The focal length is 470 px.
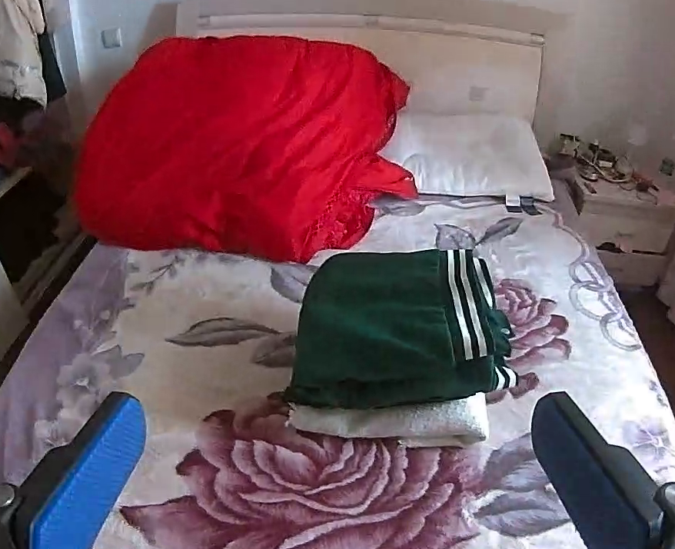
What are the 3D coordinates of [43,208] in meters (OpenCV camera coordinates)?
(-1.168, -0.248, 1.610)

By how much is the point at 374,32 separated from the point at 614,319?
1.064 m

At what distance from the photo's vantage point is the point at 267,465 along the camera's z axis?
64.0 centimetres

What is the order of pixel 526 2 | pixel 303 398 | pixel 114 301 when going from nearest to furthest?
pixel 303 398
pixel 114 301
pixel 526 2

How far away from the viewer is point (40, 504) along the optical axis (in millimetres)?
69

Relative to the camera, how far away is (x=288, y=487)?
0.615 m

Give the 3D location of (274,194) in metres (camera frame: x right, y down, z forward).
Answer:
(-0.137, -0.173, 1.012)

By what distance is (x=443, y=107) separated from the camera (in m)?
1.450

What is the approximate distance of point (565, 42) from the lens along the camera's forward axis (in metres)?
1.303

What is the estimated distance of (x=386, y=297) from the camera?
0.680 metres

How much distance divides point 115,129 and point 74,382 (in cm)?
61.7

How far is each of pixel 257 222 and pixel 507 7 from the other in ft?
3.462

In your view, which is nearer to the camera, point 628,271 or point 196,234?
point 196,234

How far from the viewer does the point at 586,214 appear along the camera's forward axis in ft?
4.504

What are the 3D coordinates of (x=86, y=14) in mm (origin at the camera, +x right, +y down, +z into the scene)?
(-922, -941, 1364)

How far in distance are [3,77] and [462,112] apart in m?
1.526

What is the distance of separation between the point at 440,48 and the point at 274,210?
0.805 m

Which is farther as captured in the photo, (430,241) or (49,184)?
(49,184)

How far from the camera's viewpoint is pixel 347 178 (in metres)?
1.138

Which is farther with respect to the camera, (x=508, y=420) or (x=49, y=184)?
(x=49, y=184)

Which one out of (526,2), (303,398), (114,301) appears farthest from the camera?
(526,2)

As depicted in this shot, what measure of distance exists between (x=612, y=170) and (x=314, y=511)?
147.9 cm

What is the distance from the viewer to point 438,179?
4.169 ft
